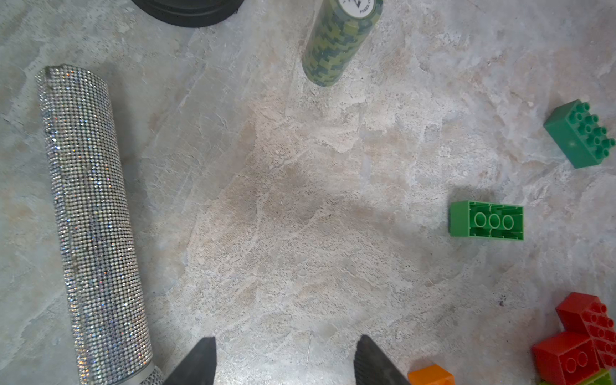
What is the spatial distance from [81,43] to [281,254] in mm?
220

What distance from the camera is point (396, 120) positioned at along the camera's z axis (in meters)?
0.246

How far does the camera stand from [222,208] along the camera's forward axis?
189 mm

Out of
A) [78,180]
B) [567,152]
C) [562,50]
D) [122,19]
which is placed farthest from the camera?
[562,50]

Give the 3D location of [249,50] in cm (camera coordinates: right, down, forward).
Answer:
(-5.3, -11.6, 21.3)

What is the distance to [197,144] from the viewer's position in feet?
0.624

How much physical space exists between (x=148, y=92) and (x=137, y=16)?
6.0 centimetres

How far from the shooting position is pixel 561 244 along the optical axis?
28.4cm

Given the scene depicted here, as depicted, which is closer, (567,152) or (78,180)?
(78,180)

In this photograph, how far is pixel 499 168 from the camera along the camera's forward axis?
27.3 cm

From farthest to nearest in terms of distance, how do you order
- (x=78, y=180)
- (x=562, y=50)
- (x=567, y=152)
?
(x=562, y=50)
(x=567, y=152)
(x=78, y=180)

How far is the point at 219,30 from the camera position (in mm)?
208

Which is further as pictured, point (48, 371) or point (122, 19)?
point (122, 19)

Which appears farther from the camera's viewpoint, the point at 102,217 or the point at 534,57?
the point at 534,57

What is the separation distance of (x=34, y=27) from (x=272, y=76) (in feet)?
0.593

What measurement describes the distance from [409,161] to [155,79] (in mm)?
235

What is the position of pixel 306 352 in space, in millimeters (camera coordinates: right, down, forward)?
(-2, 124, 191)

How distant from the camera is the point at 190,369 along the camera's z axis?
0.222 feet

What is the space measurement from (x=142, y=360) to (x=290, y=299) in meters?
0.107

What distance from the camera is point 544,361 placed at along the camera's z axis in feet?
0.803

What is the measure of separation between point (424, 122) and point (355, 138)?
7.7 cm

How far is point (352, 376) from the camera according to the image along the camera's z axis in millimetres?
199

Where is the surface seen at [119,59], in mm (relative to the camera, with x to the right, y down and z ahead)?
(-149, -98, 182)
